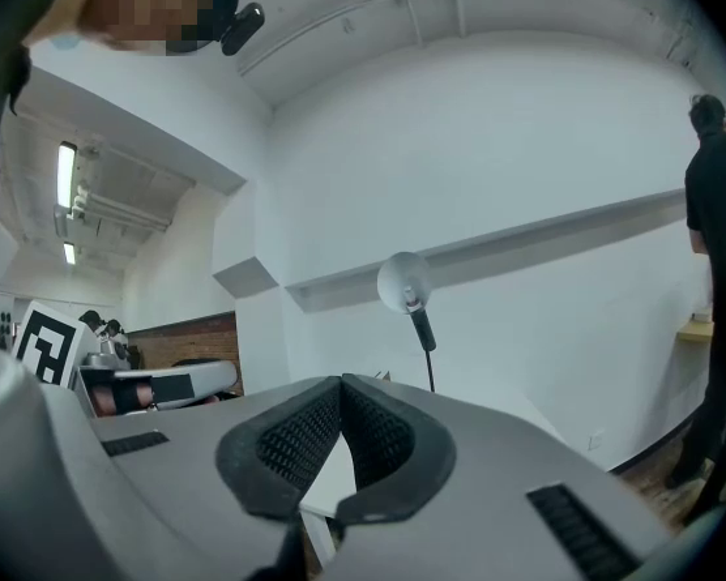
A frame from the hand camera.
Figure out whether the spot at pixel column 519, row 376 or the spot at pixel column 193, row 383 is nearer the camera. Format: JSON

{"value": "spot at pixel column 193, row 383"}

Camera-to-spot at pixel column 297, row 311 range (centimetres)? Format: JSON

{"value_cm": 105.1}

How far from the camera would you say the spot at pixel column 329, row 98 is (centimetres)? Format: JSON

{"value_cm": 104.4}

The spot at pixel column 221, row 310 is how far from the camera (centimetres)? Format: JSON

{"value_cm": 124.6}

